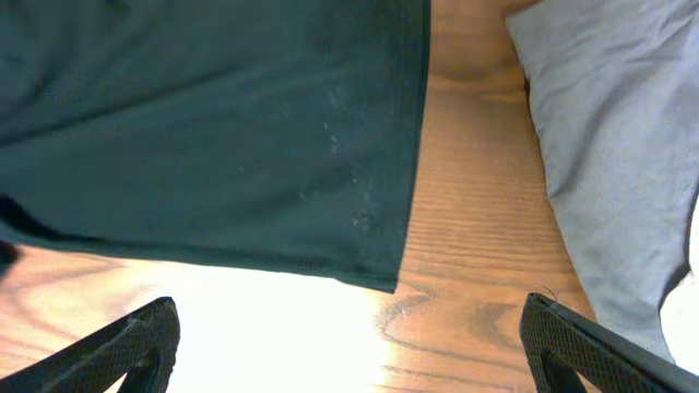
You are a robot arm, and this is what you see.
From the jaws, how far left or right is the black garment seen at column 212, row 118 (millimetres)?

left: 119

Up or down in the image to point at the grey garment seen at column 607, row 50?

up

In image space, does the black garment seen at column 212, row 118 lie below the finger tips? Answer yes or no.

No

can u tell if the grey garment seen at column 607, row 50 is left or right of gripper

right

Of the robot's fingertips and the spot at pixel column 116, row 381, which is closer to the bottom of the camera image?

The spot at pixel column 116, row 381

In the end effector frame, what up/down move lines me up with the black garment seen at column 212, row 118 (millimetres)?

up: 4

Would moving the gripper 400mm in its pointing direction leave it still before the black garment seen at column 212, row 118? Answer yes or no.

No

